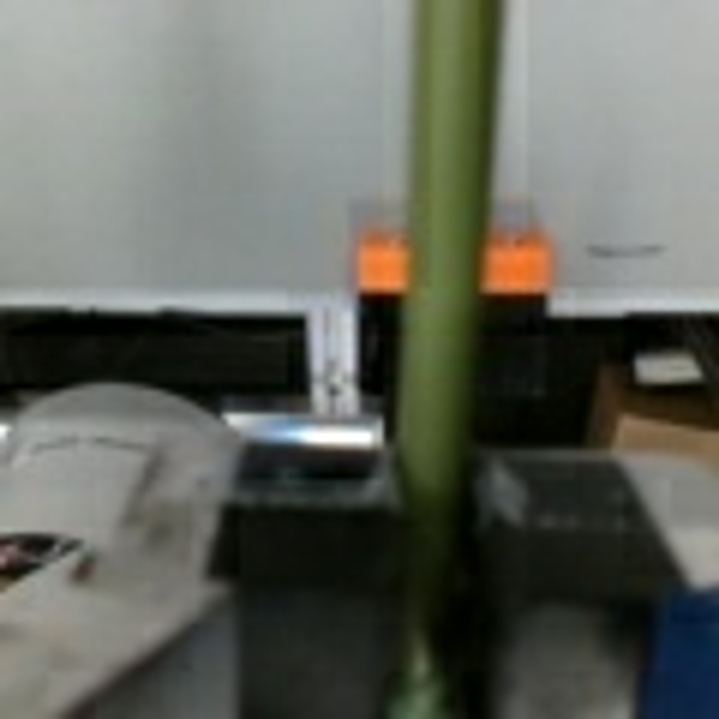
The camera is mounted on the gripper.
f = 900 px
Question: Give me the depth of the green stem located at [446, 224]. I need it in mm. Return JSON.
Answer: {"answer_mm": 66}

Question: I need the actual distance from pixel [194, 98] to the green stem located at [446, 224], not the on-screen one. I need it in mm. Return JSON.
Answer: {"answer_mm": 226}

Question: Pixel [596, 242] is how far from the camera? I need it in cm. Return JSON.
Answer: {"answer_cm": 28.0}

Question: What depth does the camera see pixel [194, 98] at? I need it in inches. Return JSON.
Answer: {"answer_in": 10.6}

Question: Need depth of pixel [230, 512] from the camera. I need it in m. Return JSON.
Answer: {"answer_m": 0.063}

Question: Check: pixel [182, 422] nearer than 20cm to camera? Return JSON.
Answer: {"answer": false}

